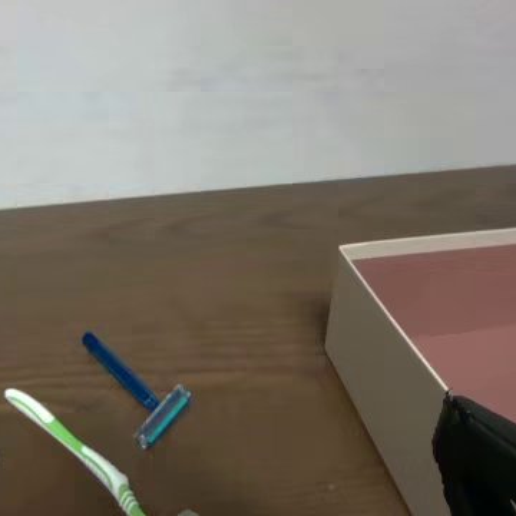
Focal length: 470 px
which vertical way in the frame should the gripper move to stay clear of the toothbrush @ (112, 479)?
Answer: up
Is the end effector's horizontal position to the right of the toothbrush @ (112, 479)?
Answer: yes
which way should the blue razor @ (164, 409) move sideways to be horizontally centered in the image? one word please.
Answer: right
